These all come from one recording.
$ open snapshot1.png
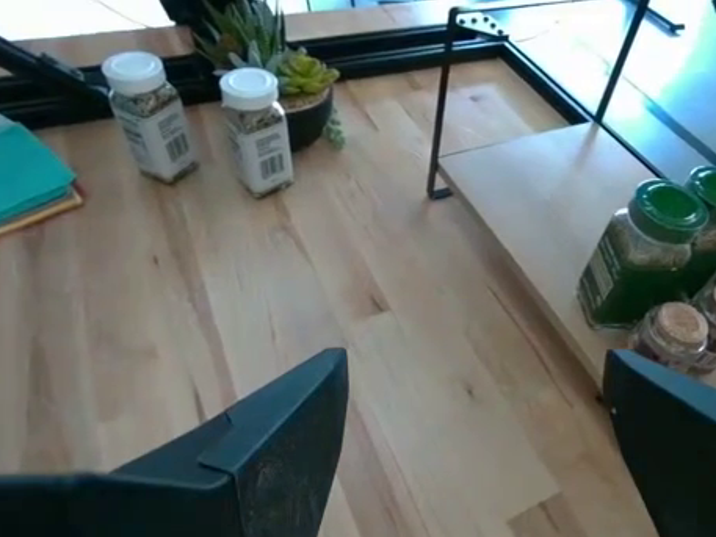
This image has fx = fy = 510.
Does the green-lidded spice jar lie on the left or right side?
Right
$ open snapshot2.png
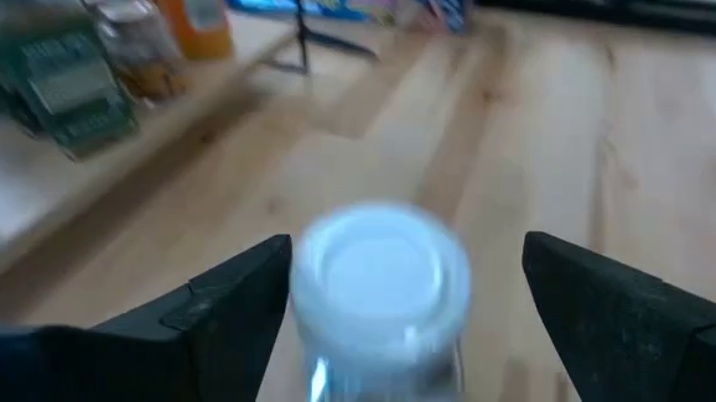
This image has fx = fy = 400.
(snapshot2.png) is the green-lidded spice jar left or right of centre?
Left
